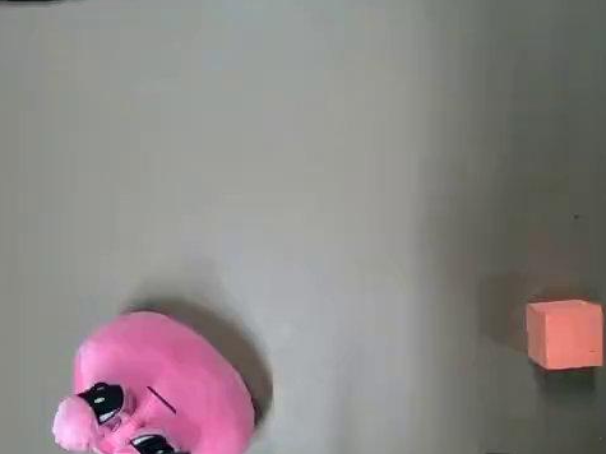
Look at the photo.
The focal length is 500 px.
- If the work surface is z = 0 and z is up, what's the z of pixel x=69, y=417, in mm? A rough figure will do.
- It's 187 millimeters up.
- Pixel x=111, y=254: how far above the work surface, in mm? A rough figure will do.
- Its height is 0 millimeters.
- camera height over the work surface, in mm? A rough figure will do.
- It's 559 millimeters up.
